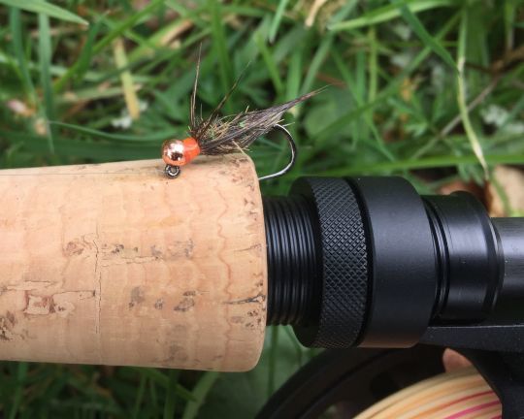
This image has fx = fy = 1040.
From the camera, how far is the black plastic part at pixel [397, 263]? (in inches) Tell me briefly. Depth: 6 in.
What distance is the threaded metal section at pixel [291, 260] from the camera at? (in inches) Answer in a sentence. That's 6 in.
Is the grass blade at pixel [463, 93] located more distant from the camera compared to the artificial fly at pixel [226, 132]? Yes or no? Yes
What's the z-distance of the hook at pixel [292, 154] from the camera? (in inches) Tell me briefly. Roughly 6 in.
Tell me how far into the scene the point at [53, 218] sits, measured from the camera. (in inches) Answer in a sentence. The depth is 5 in.
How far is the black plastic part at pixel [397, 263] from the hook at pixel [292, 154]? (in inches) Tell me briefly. Looks like 1 in.
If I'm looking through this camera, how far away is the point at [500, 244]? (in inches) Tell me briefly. 6 in, roughly.
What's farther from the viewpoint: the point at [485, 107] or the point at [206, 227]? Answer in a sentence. The more distant is the point at [485, 107].
